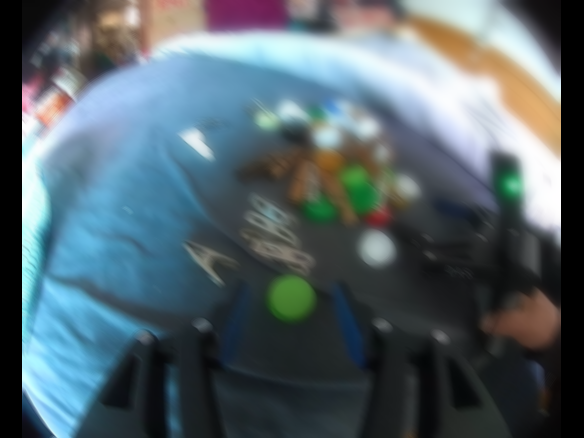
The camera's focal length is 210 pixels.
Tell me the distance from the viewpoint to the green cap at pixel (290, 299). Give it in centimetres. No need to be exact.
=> 12 cm
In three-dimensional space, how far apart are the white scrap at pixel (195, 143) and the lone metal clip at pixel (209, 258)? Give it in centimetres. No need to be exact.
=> 15 cm
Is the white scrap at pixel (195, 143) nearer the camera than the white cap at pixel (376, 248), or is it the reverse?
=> The white cap
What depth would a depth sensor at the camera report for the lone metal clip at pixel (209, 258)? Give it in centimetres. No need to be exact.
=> 13 cm
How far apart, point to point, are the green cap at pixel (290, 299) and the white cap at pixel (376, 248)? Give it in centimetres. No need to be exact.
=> 9 cm
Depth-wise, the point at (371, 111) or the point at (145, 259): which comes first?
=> The point at (145, 259)
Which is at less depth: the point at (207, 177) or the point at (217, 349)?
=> The point at (217, 349)
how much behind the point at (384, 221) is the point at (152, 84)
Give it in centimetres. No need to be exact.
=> 16 cm
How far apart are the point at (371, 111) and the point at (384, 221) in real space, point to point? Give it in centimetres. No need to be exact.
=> 32 cm
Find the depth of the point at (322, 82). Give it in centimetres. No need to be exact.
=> 39 cm
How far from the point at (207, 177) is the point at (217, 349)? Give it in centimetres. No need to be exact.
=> 16 cm
